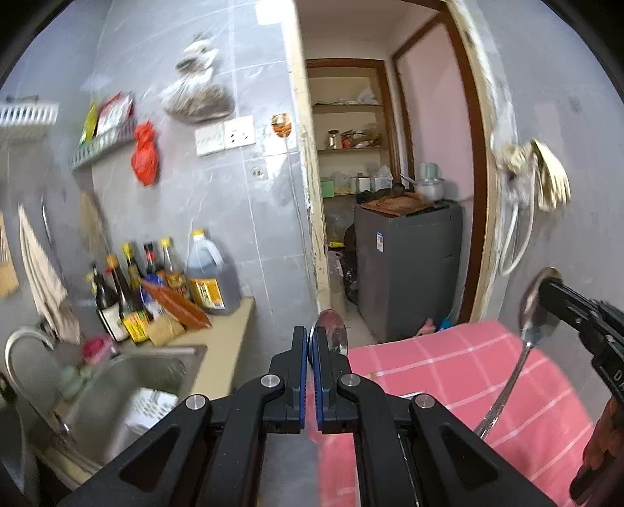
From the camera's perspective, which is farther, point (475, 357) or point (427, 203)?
point (427, 203)

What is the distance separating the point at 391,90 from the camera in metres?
1.429

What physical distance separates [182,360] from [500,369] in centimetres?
69.8

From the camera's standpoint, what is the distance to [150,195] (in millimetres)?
598

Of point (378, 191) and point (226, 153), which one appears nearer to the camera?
point (226, 153)

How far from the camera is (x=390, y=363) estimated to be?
0.421 m

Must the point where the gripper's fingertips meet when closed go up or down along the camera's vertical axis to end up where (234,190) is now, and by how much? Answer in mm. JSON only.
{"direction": "up", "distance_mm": 261}

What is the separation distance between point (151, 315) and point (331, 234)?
1.549 meters

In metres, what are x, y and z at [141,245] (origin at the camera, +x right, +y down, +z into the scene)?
(-0.551, -0.086, 0.654)

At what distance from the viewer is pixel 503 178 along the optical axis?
1.990 ft

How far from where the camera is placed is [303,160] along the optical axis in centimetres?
61.3

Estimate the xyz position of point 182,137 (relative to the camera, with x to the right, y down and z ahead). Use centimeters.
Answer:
(-35.9, -38.5, 54.0)

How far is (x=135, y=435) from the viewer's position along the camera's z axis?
366 millimetres

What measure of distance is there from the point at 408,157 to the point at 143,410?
2.065 meters

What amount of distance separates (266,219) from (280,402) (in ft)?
2.066

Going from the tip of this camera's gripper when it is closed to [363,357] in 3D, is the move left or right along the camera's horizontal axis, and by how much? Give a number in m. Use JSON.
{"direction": "right", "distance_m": 0.114}

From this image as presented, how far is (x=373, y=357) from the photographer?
1.481ft

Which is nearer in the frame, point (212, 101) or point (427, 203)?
point (212, 101)

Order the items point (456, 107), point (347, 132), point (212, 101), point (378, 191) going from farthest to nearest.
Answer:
point (347, 132), point (378, 191), point (456, 107), point (212, 101)

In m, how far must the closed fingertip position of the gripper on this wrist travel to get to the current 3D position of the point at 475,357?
0.438

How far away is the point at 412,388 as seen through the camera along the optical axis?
1.186 feet

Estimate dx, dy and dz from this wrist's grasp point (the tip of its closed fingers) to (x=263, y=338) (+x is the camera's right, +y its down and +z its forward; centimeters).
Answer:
(-15.5, 20.1, 68.6)

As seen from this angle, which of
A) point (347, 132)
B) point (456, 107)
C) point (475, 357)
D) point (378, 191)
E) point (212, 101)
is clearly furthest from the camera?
point (347, 132)

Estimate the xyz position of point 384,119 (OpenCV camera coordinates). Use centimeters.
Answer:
(62.5, -124.3, 159.9)

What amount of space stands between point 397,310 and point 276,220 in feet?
2.938

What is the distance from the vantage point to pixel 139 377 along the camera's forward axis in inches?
20.26

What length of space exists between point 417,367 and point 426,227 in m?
0.877
